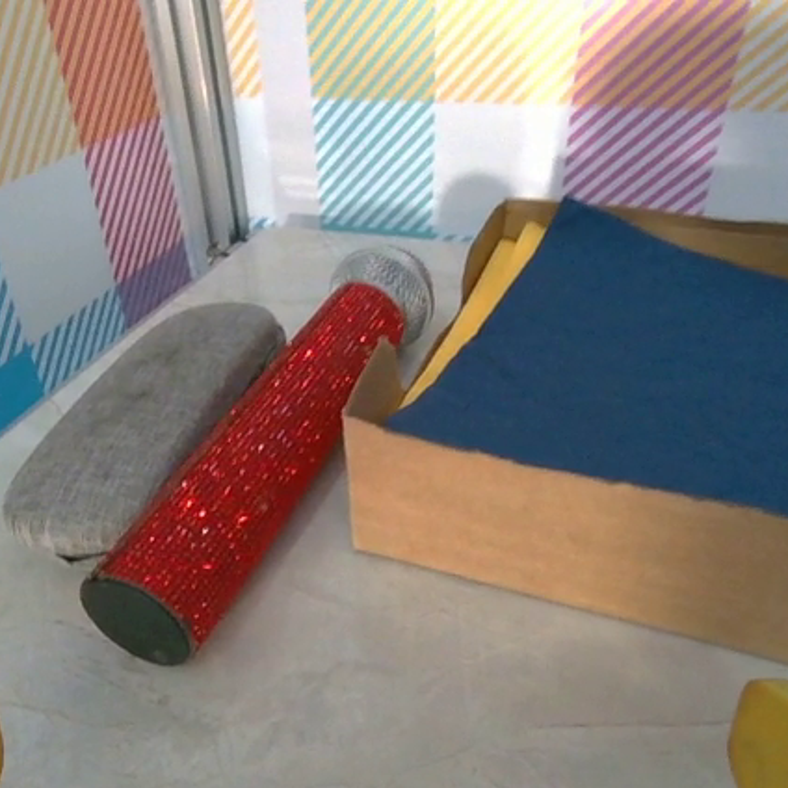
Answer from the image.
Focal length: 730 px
How far in front of the end effector tip, along its axis, is the cardboard box at column 645, row 539?
(a) 47.3 cm (b) 22.0 cm (c) 10.2 cm
c
What forward advance puts the fingertips level with the red glitter tube at column 259, row 465?
(a) 15.0 cm (b) 29.4 cm
a
Sideways adjustment for the cardboard box at column 645, row 539?
(a) left 8.0 cm (b) right 8.0 cm
b
do i go right to grab the red glitter tube at column 259, row 465?
(a) No (b) Yes
a
